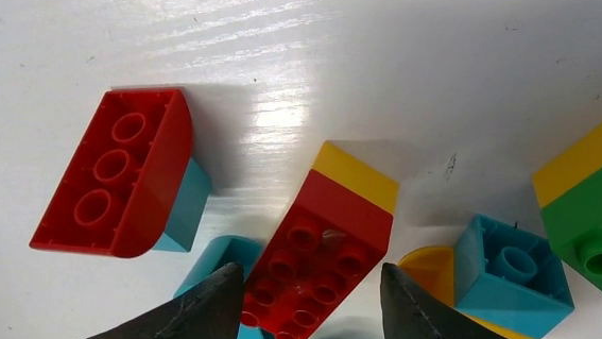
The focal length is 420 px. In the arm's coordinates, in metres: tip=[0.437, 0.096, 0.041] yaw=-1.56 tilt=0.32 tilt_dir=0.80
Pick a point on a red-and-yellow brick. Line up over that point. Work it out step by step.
Red-and-yellow brick: pixel (323, 246)
Spot straight below the gripper: (310, 271)
Error right in the picture ~ 0.007 m
Error up in the picture ~ 0.022 m
Picture right, in the arm's axes = (cos(yaw), sin(yaw)) = (cos(-1.56), sin(-1.56)) = (0.011, -1.000)
Picture up, in the arm's axes = (-sin(yaw), cos(yaw)) = (1.000, 0.011)
Move = error right * picture right + error up * picture up = 0.007 * (0.011, -1.000) + 0.022 * (1.000, 0.011) = (0.022, -0.007) m
Goal = tip + move = (0.437, 0.096) + (0.022, -0.007) = (0.459, 0.089) m
Length of the move = sqrt(0.022**2 + (-0.007)**2) = 0.023 m
Already lined up (within 0.02 m)? 0.023 >= 0.02, so no
